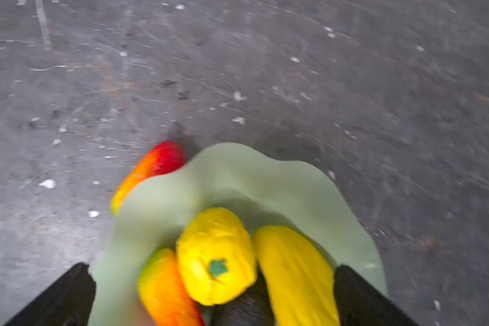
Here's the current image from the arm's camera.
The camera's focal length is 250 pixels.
1. The bowl at x=273, y=192 doesn't move. Which direction in the frame, up or down, does the yellow fruit at x=214, y=245 have to travel to reach it?
up
2. Does the yellow fruit at x=214, y=245 measure wider than 40 mm? Write 1 for yes and 0 for no.
1
